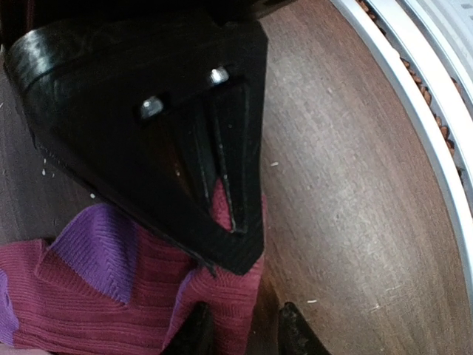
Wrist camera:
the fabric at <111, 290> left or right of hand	Left
